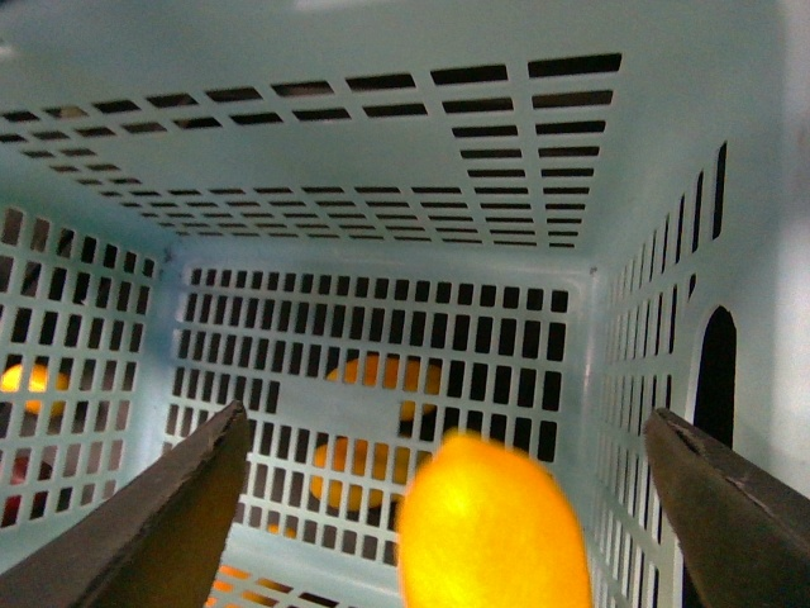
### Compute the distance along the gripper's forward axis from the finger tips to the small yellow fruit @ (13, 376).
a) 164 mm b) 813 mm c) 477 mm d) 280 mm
a) 164 mm

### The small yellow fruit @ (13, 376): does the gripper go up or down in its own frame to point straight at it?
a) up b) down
b) down

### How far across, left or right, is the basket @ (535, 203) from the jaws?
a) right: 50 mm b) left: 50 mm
a) right: 50 mm

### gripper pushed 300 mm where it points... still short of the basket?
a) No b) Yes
a) No

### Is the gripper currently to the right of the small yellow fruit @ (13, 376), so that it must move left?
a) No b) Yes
b) Yes

